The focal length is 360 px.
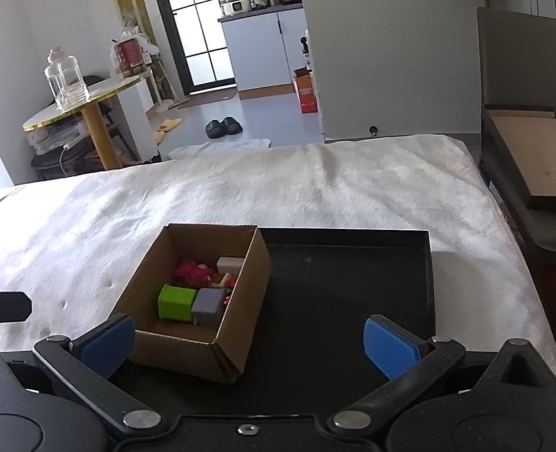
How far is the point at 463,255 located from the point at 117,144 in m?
1.80

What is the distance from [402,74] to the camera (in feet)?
4.84

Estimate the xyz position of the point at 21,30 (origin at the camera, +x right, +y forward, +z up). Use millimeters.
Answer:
(-1370, 1339, 1082)

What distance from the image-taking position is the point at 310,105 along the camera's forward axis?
2211mm

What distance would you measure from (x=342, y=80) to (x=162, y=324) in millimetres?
1438

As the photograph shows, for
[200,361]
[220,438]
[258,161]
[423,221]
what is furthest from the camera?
[258,161]

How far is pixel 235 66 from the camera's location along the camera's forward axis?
2656 mm

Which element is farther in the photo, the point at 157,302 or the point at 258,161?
the point at 258,161

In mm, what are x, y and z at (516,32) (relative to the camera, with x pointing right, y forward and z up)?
(609, 642, 478)

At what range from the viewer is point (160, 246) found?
47.7 centimetres

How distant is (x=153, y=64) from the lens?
2915mm

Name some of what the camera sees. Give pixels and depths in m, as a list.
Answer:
- green cube [175,302]: 0.431 m

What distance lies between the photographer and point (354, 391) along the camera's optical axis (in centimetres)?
34.6

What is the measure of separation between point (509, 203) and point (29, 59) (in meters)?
2.18

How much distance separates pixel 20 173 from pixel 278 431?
1.95m

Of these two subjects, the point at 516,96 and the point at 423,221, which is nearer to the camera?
the point at 423,221

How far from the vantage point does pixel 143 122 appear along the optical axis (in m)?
1.97

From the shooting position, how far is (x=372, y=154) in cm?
75.9
